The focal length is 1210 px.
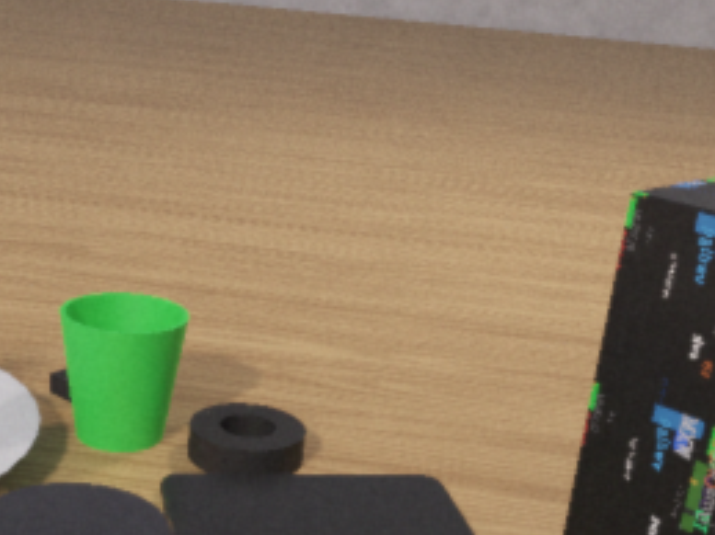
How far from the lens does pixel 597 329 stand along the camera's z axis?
3.229 feet

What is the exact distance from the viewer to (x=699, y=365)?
1.532 feet

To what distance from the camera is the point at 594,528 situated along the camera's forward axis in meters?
0.506

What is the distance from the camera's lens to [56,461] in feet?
2.111

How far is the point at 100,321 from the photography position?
0.695 meters

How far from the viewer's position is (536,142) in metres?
1.851

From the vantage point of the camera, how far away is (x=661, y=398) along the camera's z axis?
47.9 cm
